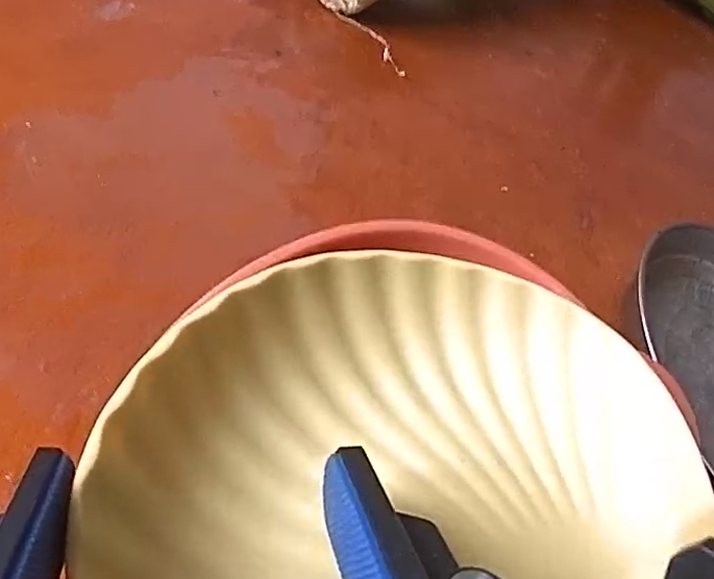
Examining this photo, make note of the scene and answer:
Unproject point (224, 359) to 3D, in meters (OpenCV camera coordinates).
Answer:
(-0.027, 0.014, 0.127)

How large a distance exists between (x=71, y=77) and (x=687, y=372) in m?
0.260

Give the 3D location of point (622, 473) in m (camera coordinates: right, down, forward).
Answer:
(0.070, 0.045, 0.149)

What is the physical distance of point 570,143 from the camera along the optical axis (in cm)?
29.0

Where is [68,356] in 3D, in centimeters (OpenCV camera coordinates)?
(-7.4, 1.8, 15.3)

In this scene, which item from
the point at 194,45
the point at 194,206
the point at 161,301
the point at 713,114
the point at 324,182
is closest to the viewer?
the point at 161,301

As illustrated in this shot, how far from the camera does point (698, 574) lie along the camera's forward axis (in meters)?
0.098

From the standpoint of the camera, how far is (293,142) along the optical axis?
0.229m

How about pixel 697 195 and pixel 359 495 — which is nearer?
pixel 359 495

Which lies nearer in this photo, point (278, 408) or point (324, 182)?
point (278, 408)

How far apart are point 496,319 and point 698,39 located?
1.637 ft

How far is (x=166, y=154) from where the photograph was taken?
0.207 metres

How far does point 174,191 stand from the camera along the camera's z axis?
198 millimetres

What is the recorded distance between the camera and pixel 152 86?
8.93 inches

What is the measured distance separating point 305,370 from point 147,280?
0.209 feet

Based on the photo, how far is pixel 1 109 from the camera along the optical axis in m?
0.198

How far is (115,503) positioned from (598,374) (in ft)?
0.399

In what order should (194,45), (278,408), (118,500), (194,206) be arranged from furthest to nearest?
(194,45)
(194,206)
(278,408)
(118,500)

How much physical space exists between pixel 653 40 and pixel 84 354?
1.535ft

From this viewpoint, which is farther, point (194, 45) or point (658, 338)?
point (194, 45)

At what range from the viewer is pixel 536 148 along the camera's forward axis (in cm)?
27.7

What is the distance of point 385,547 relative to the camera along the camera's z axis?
92mm
